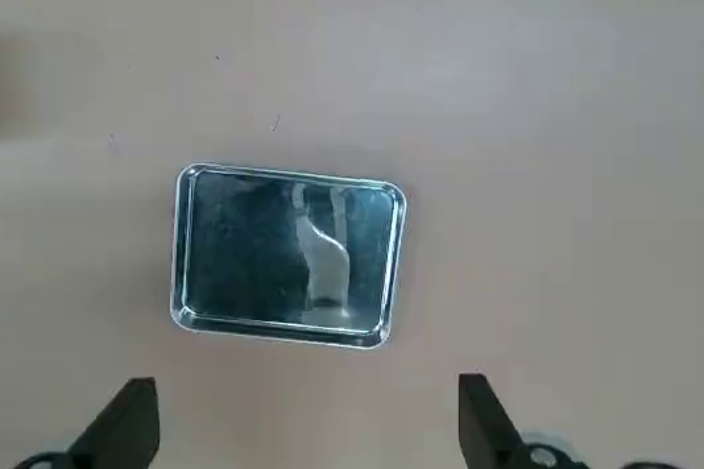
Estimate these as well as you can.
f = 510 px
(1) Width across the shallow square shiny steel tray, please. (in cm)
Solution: 26.9
